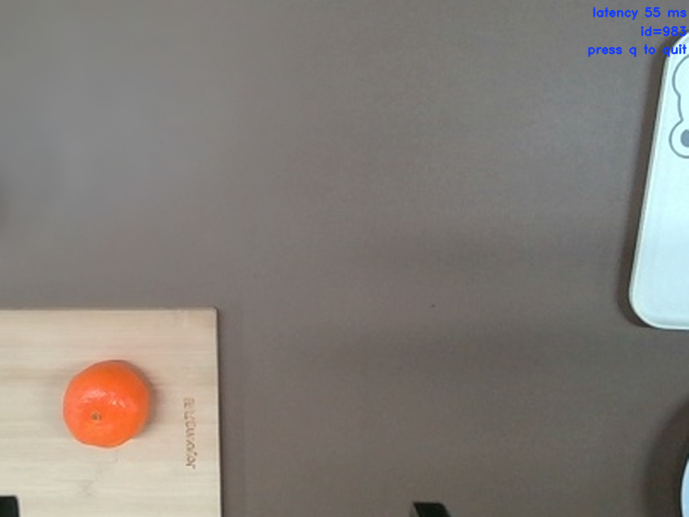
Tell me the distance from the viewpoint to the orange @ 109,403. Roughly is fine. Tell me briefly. Roughly 22 inches from the viewpoint.
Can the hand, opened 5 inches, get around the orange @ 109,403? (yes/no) yes
